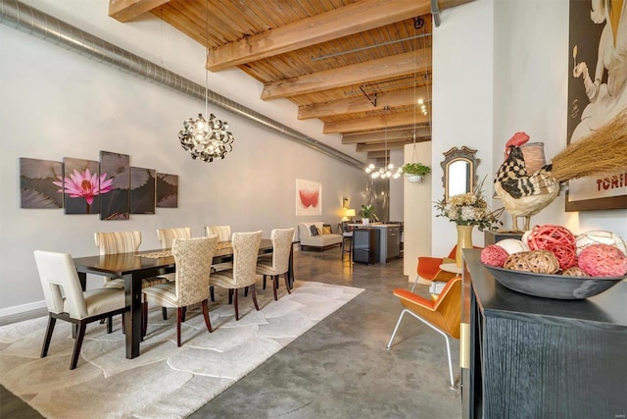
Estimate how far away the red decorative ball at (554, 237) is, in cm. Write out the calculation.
Endpoints: (526, 237), (575, 237)
True size ≈ 12.5 cm
Apparent size = 575 - 526 = 49 px
Focal length ≈ 290 px
Distance = focal length * true size / apparent size = 290 * 12.5 / 49 = 74.0 cm
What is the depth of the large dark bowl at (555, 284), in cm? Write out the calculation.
Endpoints: (485, 267), (626, 277)
True size ≈ 30.6 cm
Apparent size = sqrt((626 - 485)^2 + (277 - 267)^2) = 141 px
Distance = focal length * true size / apparent size = 290 * 30.6 / 141 = 62.9 cm
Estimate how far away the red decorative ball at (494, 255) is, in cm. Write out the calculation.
Endpoints: (480, 256), (509, 256)
True size ≈ 7.8 cm
Apparent size = 509 - 480 = 29 px
Distance = focal length * true size / apparent size = 290 * 7.8 / 29 = 78.0 cm
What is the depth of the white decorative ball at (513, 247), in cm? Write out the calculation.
Endpoints: (494, 244), (528, 249)
True size ≈ 10.1 cm
Apparent size = sqrt((528 - 494)^2 + (249 - 244)^2) = 34 px
Distance = focal length * true size / apparent size = 290 * 10.1 / 34 = 86.1 cm
